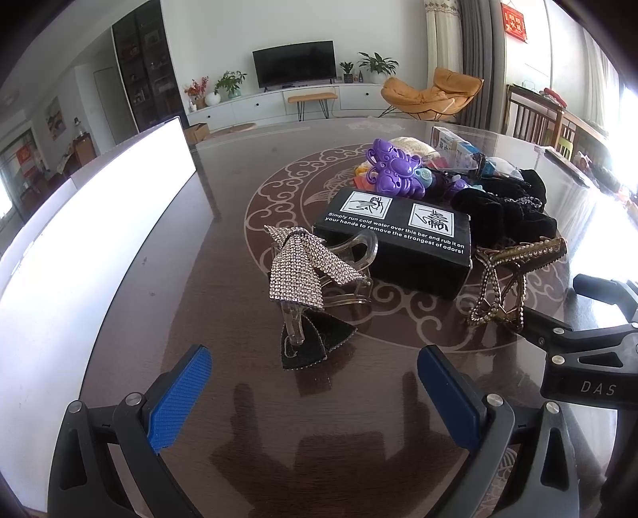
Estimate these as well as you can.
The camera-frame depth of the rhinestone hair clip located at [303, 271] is 10.4 cm.
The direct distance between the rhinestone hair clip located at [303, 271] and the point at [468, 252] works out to 10.9 cm.
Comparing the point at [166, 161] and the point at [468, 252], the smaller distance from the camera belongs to the point at [468, 252].
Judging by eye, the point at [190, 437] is 10.2 cm from the camera.
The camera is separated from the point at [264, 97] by 205.2 cm.
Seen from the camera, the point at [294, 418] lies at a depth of 10.7 cm.
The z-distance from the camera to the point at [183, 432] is 10.4 cm.
